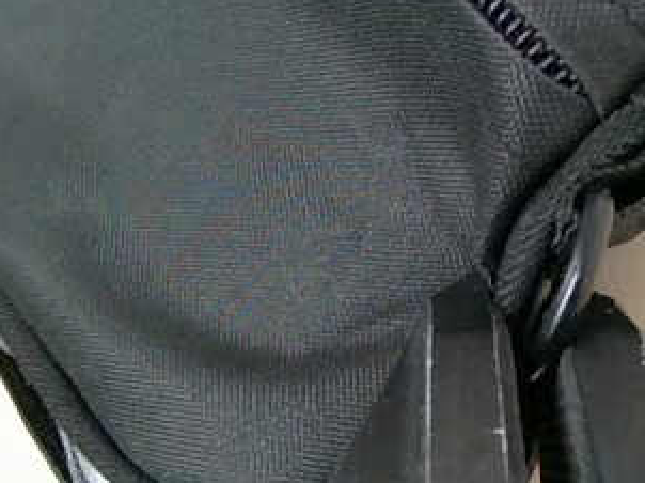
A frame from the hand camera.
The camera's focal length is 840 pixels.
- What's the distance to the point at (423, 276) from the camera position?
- Maybe 0.098 meters.
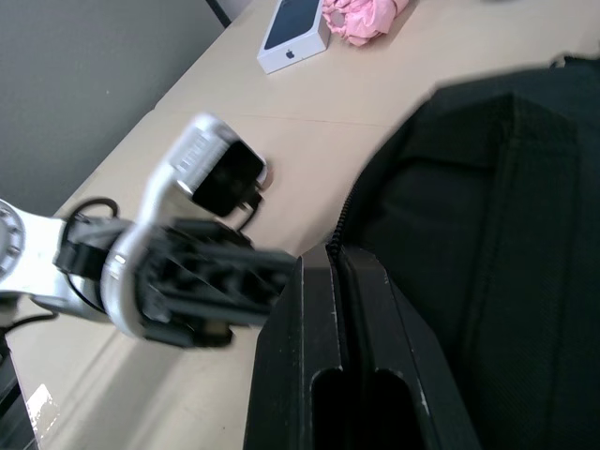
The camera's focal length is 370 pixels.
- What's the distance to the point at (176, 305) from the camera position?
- Maybe 0.148 meters.
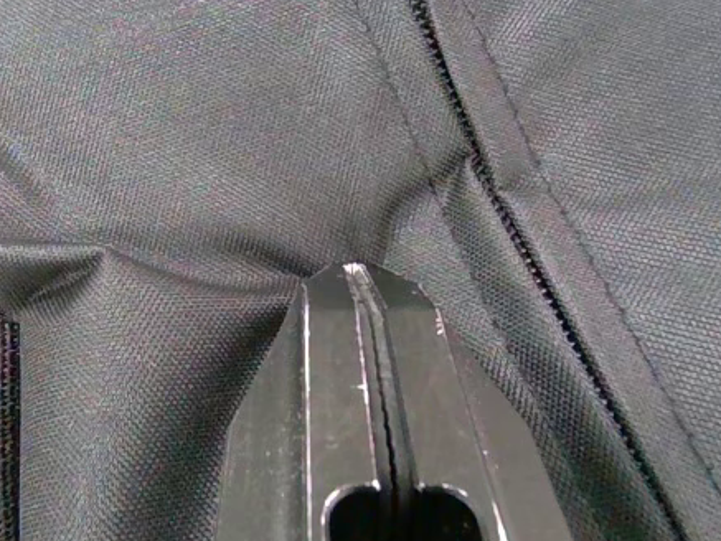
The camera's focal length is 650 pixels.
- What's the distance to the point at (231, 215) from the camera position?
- Maybe 0.098 meters.
